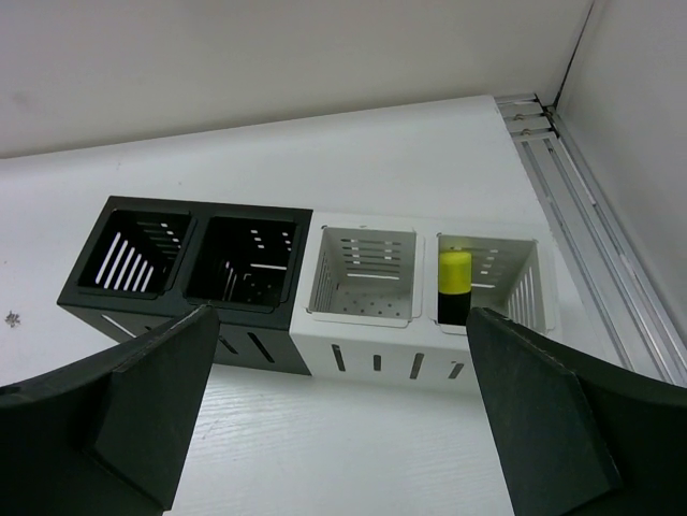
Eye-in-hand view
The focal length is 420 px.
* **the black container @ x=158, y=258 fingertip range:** 33.5 cm
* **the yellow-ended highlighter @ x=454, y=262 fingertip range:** 20.7 cm
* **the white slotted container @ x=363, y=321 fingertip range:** 15.1 cm
